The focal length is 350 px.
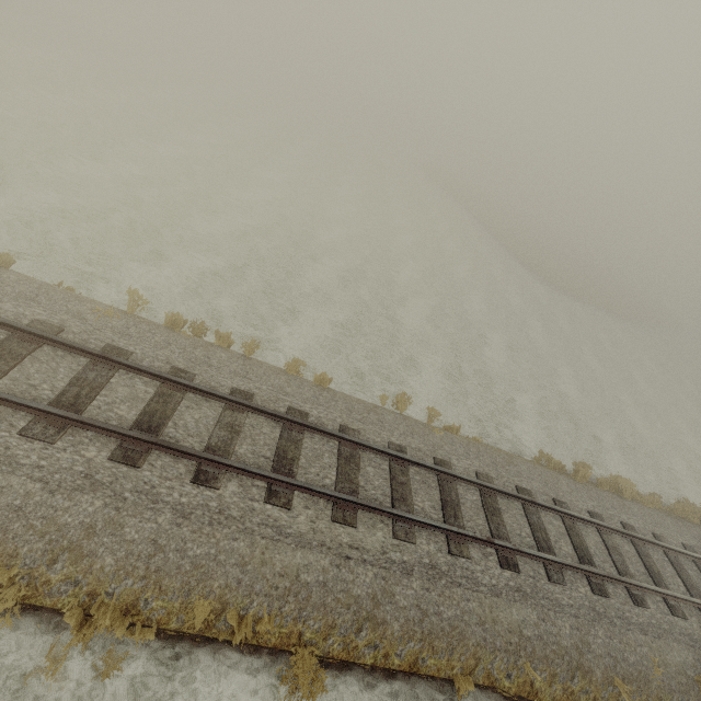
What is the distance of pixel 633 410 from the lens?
2158cm

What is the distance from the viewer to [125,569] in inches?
211

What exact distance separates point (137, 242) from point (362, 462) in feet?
36.5

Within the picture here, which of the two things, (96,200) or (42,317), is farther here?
(96,200)

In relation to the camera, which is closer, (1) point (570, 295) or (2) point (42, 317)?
(2) point (42, 317)

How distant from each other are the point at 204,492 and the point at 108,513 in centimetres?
145

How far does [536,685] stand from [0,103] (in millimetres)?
27940

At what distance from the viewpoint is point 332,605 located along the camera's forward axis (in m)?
6.20

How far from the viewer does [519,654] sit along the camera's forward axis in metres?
7.08

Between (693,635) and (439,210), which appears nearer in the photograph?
(693,635)

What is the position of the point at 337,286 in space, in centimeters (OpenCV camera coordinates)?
(-60, -303, 1656)

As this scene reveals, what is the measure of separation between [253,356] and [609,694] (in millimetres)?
11667

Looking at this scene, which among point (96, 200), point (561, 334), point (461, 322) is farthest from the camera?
point (561, 334)

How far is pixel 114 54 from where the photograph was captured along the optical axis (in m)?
28.5

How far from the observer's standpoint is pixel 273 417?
8.21 m

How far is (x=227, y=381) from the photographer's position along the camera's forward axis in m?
8.48

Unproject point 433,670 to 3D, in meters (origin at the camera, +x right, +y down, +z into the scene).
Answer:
(1.55, 6.01, 6.57)

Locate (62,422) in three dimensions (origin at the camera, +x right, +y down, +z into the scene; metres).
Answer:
(-5.08, 1.27, 6.19)

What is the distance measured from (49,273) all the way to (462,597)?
13363 millimetres

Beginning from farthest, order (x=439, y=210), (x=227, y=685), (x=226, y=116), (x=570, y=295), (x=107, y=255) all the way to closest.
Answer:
(x=439, y=210), (x=570, y=295), (x=226, y=116), (x=107, y=255), (x=227, y=685)
